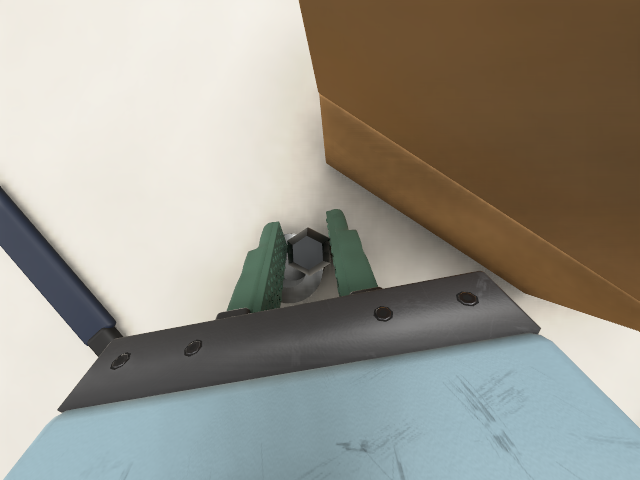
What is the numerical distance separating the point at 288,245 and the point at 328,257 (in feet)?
0.083

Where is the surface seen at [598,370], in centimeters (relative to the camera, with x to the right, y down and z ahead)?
(20.6, 9.7, 17.2)

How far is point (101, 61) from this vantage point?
182 mm

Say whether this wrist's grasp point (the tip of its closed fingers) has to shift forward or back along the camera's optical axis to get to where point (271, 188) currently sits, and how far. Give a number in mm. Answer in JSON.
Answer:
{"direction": "forward", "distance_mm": 27}

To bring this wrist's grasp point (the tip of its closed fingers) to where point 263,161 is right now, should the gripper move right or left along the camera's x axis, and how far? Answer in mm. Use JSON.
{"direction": "left", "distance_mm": 34}

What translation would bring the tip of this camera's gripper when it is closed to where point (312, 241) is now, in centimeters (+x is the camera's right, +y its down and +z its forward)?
(0.5, 0.8, -1.6)

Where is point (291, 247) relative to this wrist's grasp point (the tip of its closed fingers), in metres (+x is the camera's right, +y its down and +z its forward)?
(-0.008, 0.012, -0.014)

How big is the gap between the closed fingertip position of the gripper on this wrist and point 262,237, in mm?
31

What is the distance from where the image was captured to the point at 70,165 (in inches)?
7.37

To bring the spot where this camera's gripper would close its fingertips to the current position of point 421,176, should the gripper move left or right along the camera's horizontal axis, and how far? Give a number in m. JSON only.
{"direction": "right", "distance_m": 0.052}

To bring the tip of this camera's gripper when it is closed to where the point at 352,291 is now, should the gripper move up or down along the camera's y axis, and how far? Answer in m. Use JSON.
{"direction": "down", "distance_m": 0.026}

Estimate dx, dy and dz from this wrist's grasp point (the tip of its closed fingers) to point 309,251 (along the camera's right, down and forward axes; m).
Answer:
(0.003, 0.014, -0.016)

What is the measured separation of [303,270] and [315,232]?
24mm

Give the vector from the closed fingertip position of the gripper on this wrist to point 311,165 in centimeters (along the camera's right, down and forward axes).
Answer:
(0.3, -5.0, 2.5)

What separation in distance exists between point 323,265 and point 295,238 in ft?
0.077

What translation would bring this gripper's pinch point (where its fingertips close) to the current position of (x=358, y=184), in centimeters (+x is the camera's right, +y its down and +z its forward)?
(3.8, -3.5, 2.3)

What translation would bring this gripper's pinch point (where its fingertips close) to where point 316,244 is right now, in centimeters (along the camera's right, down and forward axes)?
(0.7, 1.0, -1.6)

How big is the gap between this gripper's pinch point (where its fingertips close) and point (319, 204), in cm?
3.4

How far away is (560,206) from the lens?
0.177 ft

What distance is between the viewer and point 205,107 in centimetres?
17.9
